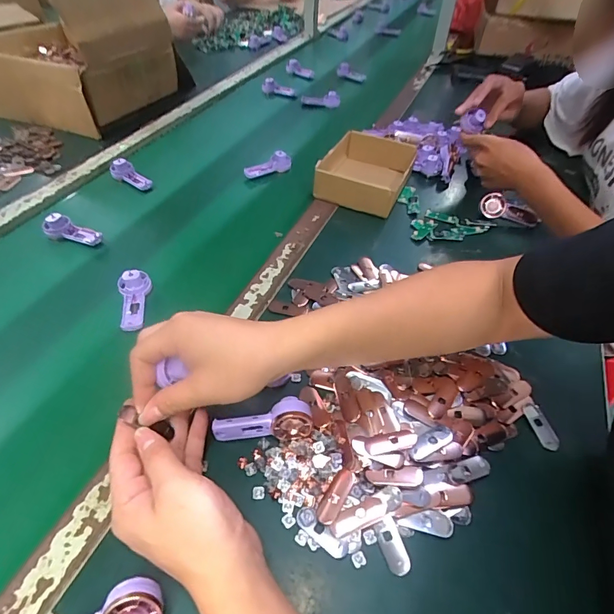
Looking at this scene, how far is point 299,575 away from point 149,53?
0.931m

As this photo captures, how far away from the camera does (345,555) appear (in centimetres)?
32.9

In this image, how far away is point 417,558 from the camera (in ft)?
1.084

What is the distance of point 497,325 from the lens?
38.6 cm

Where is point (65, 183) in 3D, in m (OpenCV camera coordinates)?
(-0.409, -0.209, 0.683)

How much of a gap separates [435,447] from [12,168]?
80.8 centimetres

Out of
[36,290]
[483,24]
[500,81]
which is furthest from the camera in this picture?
[483,24]

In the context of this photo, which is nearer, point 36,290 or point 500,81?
point 36,290

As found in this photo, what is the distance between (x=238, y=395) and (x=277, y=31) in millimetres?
1191

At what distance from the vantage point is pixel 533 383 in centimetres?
45.1

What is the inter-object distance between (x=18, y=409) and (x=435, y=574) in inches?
17.04

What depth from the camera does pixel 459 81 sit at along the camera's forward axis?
3.708ft

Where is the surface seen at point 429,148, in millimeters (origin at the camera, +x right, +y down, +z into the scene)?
(233, -302, 766)

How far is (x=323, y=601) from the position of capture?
1.011 feet

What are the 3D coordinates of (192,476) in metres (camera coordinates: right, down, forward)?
(-0.082, 0.121, 0.288)

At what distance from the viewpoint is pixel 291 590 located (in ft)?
1.027

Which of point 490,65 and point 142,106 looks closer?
point 142,106

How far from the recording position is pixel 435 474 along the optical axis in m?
0.373

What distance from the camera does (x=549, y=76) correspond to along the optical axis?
46.60 inches

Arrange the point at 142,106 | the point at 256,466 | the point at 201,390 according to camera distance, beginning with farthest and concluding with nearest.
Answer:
the point at 142,106 > the point at 256,466 > the point at 201,390

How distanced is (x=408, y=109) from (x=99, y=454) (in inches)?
43.75

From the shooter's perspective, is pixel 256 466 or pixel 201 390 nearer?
pixel 201 390

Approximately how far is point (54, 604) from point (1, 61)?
2.842 ft
